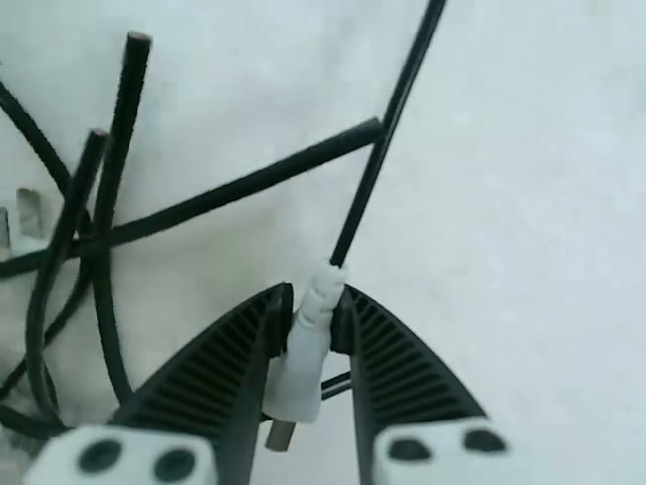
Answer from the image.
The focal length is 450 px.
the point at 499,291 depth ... 145 mm.
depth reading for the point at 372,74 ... 118 mm.
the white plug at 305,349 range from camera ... 127 mm.
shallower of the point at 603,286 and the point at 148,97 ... The point at 148,97.
